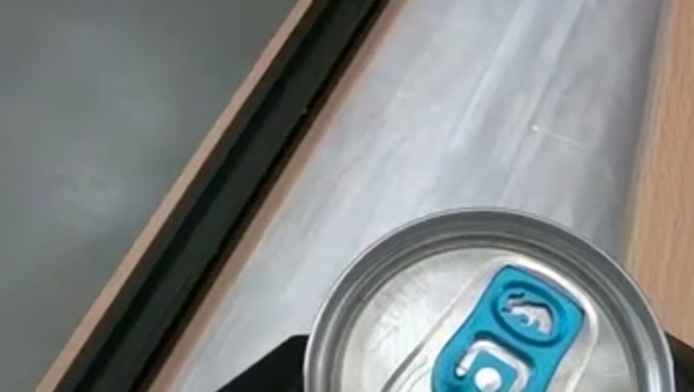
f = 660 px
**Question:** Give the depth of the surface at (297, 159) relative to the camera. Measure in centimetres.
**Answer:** It's roughly 24.4 centimetres from the lens.

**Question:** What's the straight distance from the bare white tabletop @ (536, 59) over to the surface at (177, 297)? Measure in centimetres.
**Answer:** Straight line: 15.6 centimetres.

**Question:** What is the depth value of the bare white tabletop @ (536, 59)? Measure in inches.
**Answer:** Its depth is about 9.7 inches.

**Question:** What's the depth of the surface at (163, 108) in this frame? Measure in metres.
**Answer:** Around 1.277 metres.

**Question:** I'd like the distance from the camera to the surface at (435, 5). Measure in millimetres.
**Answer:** The depth is 263 millimetres.

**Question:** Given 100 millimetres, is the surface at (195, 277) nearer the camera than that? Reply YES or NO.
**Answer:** NO

